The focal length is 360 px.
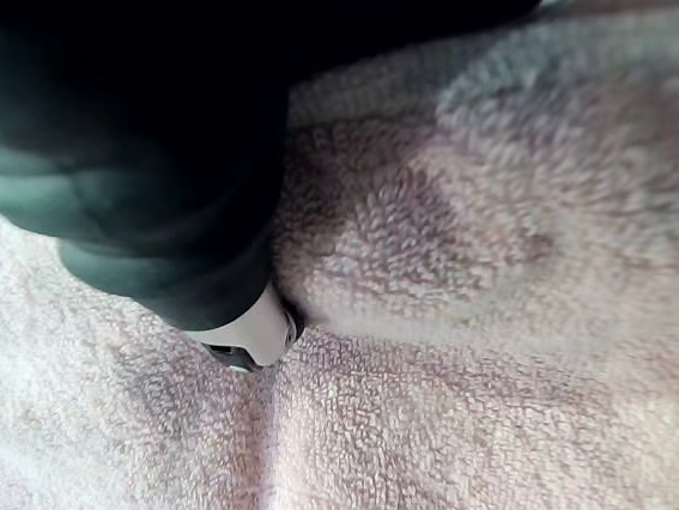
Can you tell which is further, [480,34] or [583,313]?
[583,313]

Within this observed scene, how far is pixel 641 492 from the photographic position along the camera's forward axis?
0.120 meters

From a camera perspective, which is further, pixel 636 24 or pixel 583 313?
pixel 583 313

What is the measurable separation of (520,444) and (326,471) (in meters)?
0.058

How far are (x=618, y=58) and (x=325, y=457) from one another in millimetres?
139

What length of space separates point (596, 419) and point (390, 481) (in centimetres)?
6.2

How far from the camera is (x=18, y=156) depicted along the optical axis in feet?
0.162

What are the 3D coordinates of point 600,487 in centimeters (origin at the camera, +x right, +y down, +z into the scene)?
(8.0, 7.1, 11.3)

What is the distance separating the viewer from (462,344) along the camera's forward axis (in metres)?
0.104

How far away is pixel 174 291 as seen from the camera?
0.249 feet

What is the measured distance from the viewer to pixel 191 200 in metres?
0.059

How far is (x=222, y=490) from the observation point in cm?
10.9

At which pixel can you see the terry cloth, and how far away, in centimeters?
(484, 328), 10.0 centimeters

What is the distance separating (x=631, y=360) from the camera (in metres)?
0.106

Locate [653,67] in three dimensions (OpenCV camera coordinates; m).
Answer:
(0.082, -0.049, 0.102)

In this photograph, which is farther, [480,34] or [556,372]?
[556,372]

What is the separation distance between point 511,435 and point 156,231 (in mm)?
109

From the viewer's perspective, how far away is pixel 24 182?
7.4 centimetres
